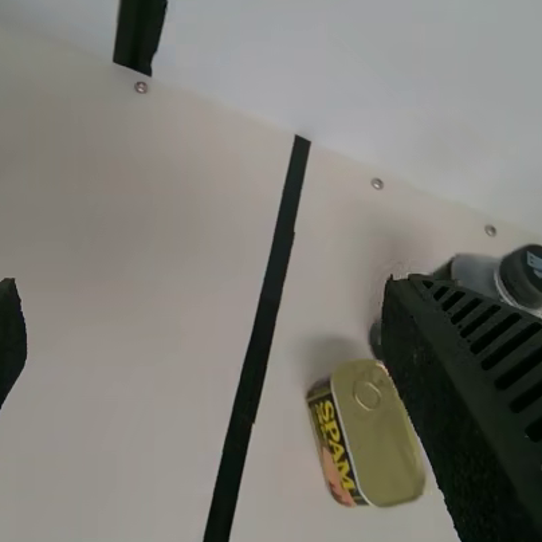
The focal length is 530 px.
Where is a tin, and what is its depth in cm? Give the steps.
Location: (389, 425)
Opposite edges: (348, 361), (382, 506)
Apparent span = √((382 - 348)² + (506 - 361)²) = 149 px
Actual span ≈ 10.0 cm
Distance = focal length × actual span / apparent span = 530 × 10.0 / 149 = 35.6 cm
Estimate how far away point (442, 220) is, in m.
0.555
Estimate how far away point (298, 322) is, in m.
0.447
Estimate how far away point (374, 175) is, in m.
0.553
